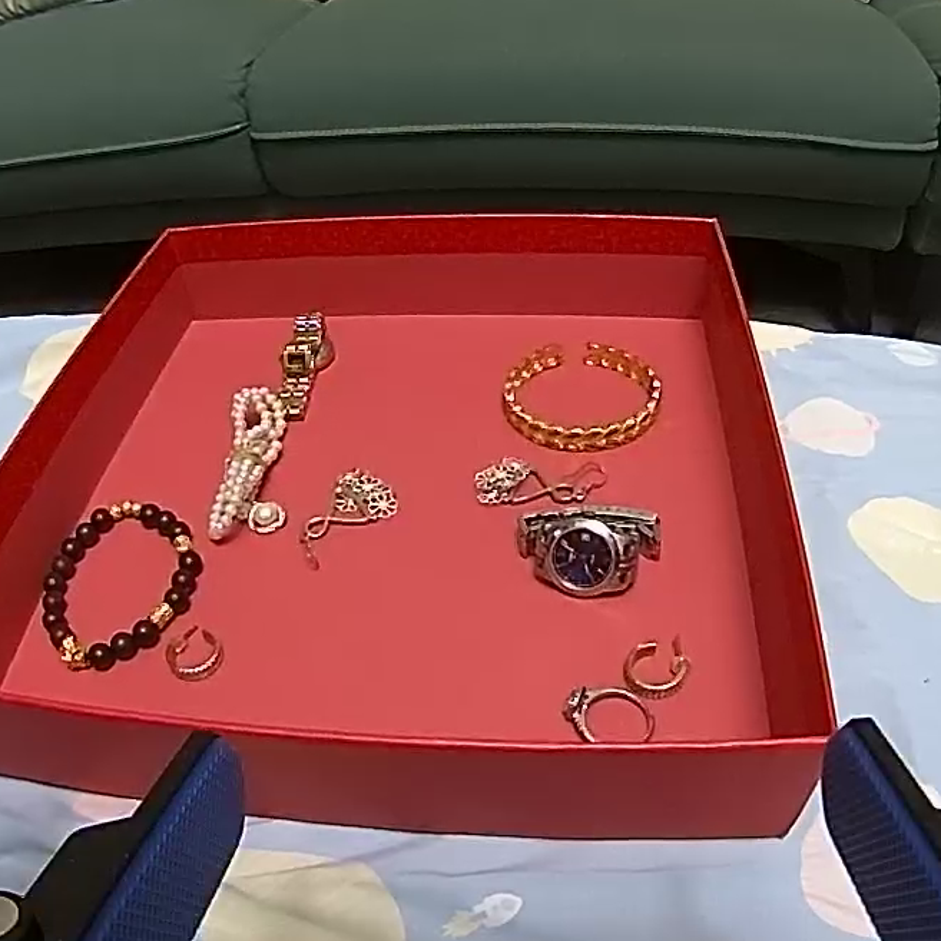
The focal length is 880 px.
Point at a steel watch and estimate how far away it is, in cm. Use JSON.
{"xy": [589, 546], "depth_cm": 26.1}
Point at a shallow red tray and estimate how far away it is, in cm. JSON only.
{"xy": [384, 781], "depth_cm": 18.9}
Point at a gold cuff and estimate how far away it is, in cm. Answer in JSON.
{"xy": [579, 397], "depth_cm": 33.4}
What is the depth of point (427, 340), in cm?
36.4
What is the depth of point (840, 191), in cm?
80.8
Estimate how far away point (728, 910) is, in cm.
19.2
